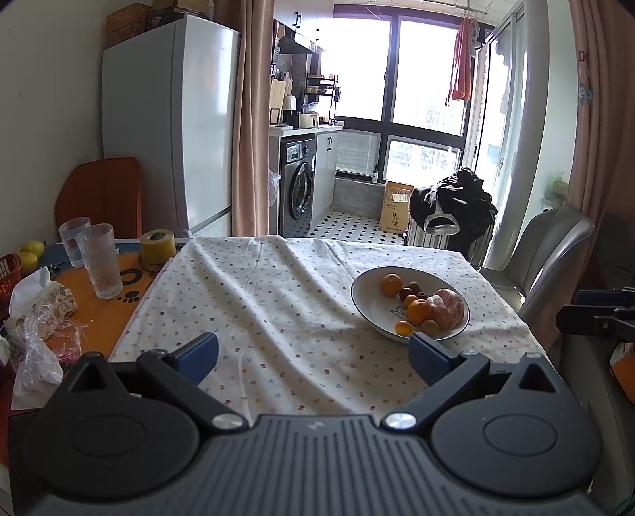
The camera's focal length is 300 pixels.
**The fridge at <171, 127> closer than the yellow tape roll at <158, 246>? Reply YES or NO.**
NO

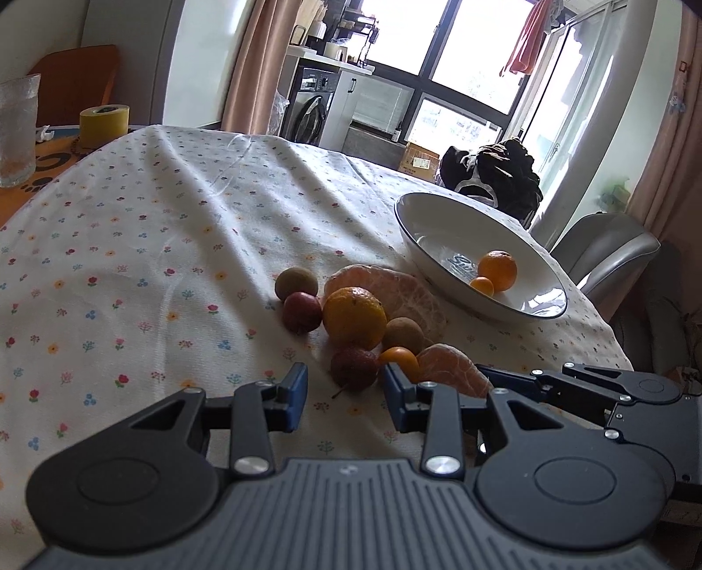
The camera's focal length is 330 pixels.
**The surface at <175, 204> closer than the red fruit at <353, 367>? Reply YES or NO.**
NO

